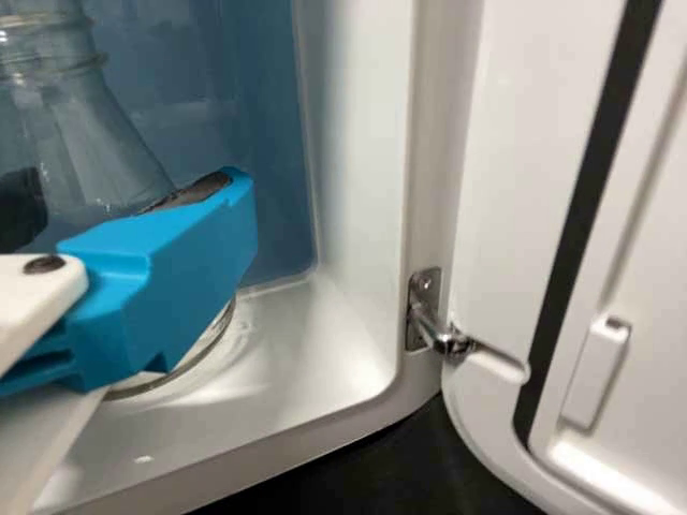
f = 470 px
Question: whats closer to the camera the point at <628, 131> or the door hinge at <436, 322>
Answer: the point at <628, 131>

Question: From this vantage point, how far off is the point at <585, 218>?
Answer: 10.6 centimetres

Question: What's the camera depth reading for the point at <599, 486>?
Answer: 13.6 centimetres

